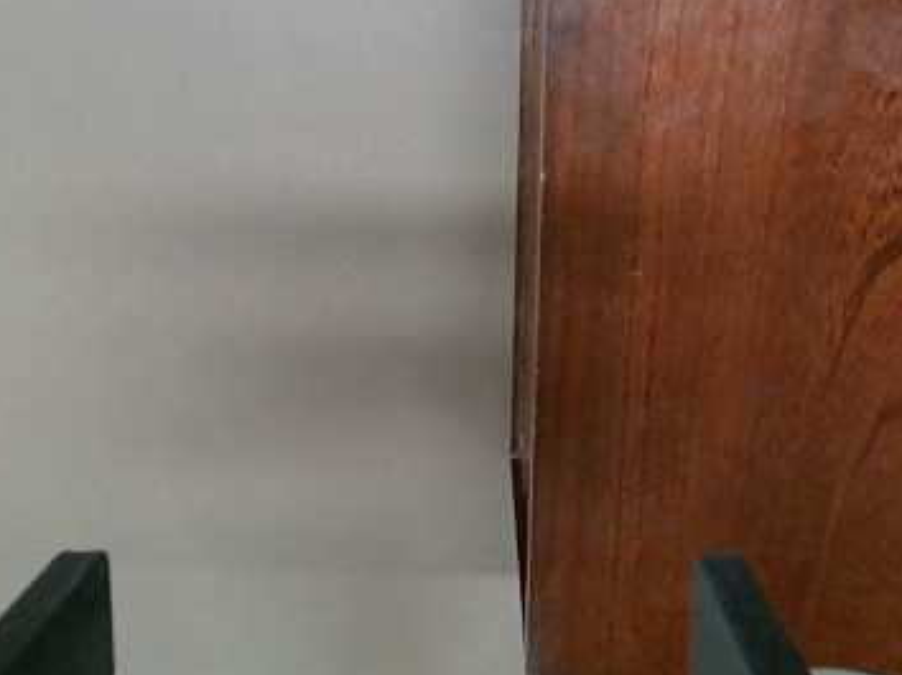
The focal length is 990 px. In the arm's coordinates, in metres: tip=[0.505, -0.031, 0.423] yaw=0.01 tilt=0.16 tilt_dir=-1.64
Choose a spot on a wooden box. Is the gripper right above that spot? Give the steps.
Wooden box: pixel (870, 131)
Where the gripper would land: (457, 128)
Error right in the picture ≈ 0.161 m
Error up in the picture ≈ 0.031 m
Picture right, in the arm's axes = (cos(yaw), sin(yaw)) = (cos(0.01), sin(0.01)) = (1.000, 0.010)
Picture up, in the arm's axes = (-sin(yaw), cos(yaw)) = (-0.010, 1.000)
Move = error right × picture right + error up × picture up = 0.161 × (1.000, 0.010) + 0.031 × (-0.010, 1.000) = (0.161, 0.033) m
Target = tip + move = (0.505, -0.031) + (0.161, 0.033) = (0.666, 0.002) m
Length of the move = √(0.161² + 0.033²) = 0.164 m
Lined up (within 0.02 m)? 0.164 ≥ 0.02, so no
